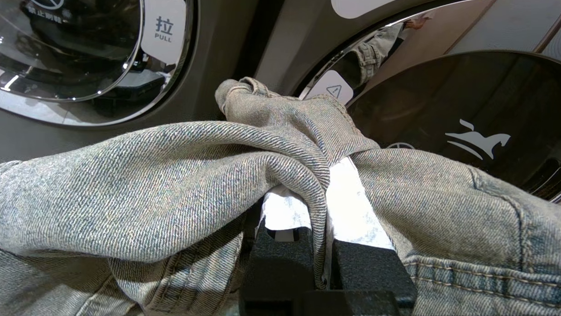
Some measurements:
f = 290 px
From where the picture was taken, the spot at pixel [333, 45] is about 37.3cm away.
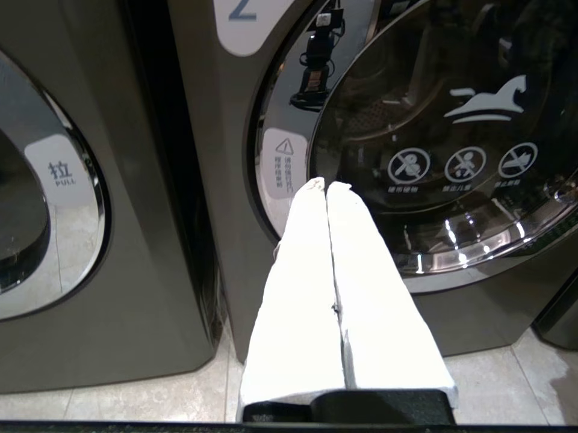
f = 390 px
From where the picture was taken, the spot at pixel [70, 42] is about 38.2cm away.
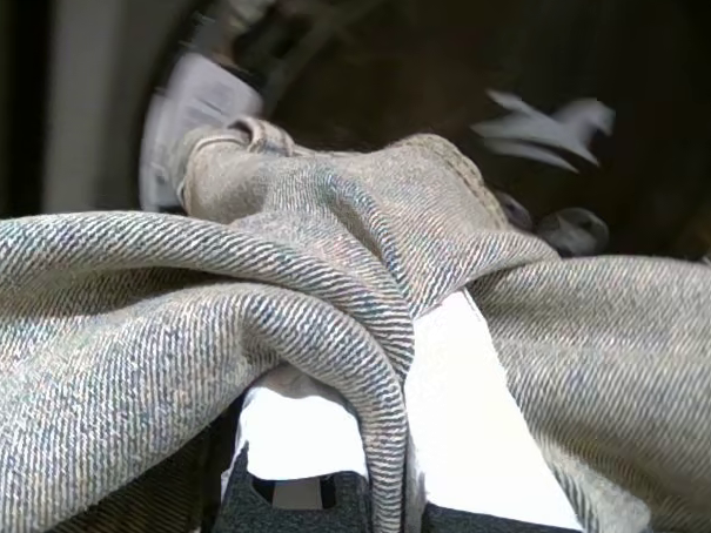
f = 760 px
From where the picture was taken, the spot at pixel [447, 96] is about 52.6cm away.
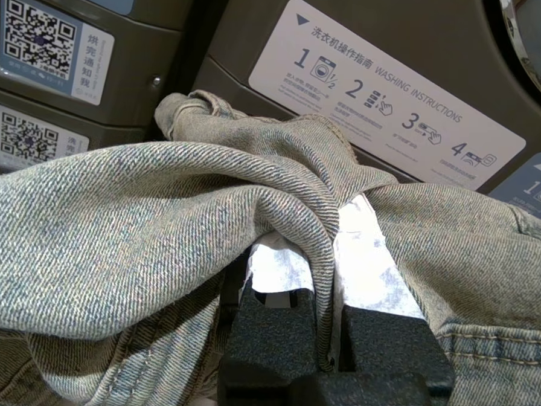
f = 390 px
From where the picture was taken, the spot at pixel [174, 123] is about 18.3cm away.
